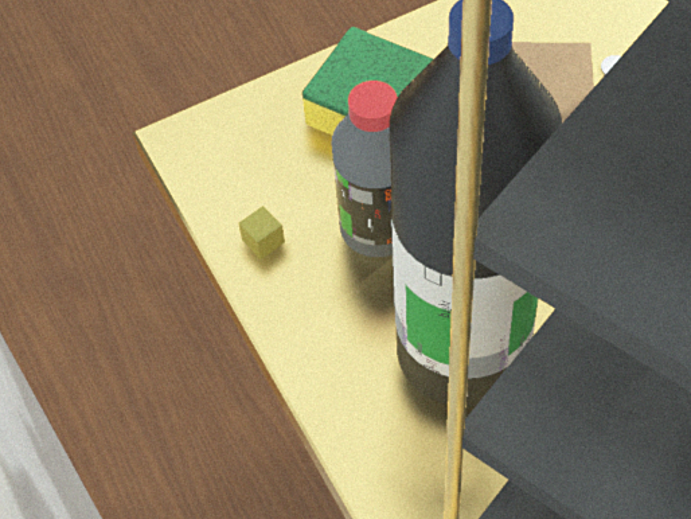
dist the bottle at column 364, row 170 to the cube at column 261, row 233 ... 4.1in.
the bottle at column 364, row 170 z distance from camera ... 32.3in.
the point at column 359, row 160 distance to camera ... 32.3in.
